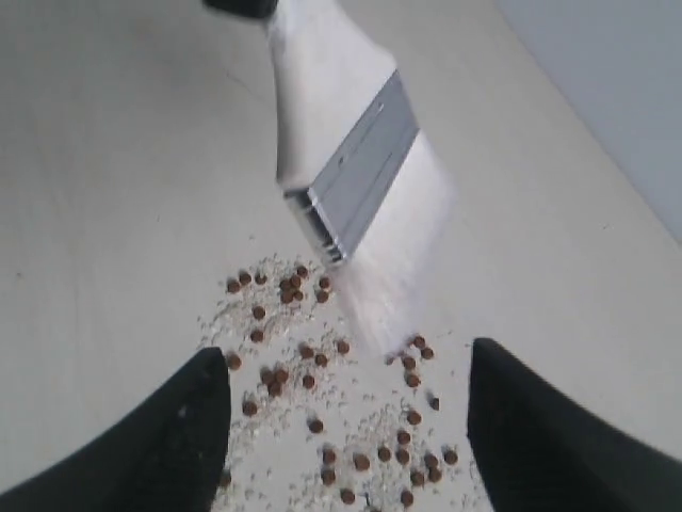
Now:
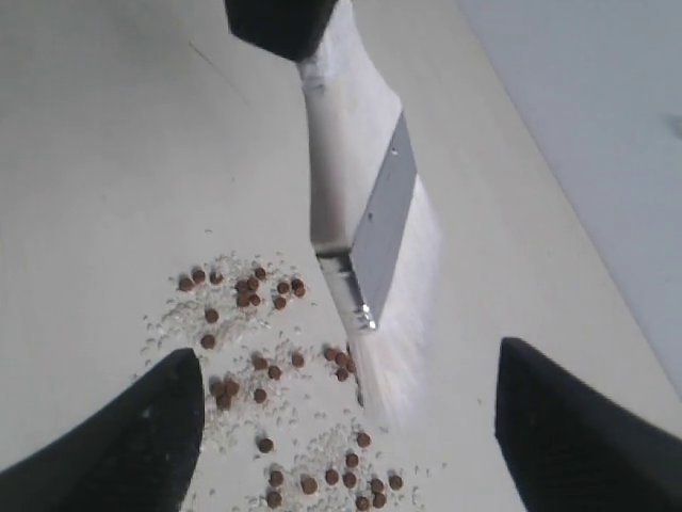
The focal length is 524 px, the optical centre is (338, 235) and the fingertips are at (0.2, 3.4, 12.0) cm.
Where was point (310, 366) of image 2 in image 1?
[355, 352]
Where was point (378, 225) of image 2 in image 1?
[351, 169]
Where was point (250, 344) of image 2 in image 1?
[297, 335]
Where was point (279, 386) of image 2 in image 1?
[326, 372]
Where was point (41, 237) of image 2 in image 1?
[106, 255]
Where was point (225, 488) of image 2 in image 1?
[281, 467]
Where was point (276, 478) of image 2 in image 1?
[329, 456]
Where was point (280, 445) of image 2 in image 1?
[331, 426]
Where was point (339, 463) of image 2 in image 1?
[391, 441]
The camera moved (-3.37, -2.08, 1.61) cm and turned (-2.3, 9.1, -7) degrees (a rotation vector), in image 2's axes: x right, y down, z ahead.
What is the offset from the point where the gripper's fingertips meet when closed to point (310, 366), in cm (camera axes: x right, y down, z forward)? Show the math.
In image 1: (355, 352)
Lens distortion: small
Without the rotation = (355, 352) rotated by (2.3, -9.1, 7) degrees = (259, 327)
Disparity in x = 259 - 310 = -51 px
Pixels from centre = 259 - 338 = -79 px
Depth = (focal length · move right - pixels from centre · move ahead) / disparity = (524 · (-3.37) - (-79) · 1.61) / (-51) = (-1765.88 - (-127.19)) / (-51) = -1638.69 / (-51) = 32.1 cm
Right of the camera = (x - centre x) · depth / focal length = (310 - 338) · 32.1 / 524 = -1.7 cm
Down from the camera = (y - centre y) · depth / focal length = (366 - 235) · 32.1 / 524 = 8.0 cm
From the fingertips = (right, down, depth) - fingertips = (-1.7, 8.0, 32.1) - (0.2, 3.4, 12.0) = (-1.9, 4.6, 20.1) cm
Between the fingers? no
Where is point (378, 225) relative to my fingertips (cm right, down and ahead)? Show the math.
In image 1: (351, 169)
Lens distortion: small
Without the rotation = (351, 169) rotated by (2.3, -9.1, 7) degrees = (277, 144)
Disparity in x = 277 - 378 = -101 px
Pixels from centre = 277 - 338 = -61 px
Depth = (focal length · move right - pixels from centre · move ahead) / disparity = (524 · (-3.37) - (-61) · 1.61) / (-101) = (-1765.88 - (-98.21)) / (-101) = -1667.67 / (-101) = 16.5 cm
Right of the camera = (x - centre x) · depth / focal length = (378 - 338) · 16.5 / 524 = 1.3 cm
Down from the camera = (y - centre y) · depth / focal length = (225 - 235) · 16.5 / 524 = -0.3 cm
From the fingertips = (right, down, depth) - fingertips = (1.3, -0.3, 16.5) - (0.2, 3.4, 12.0) = (1.1, -3.7, 4.5) cm
Between the fingers? no
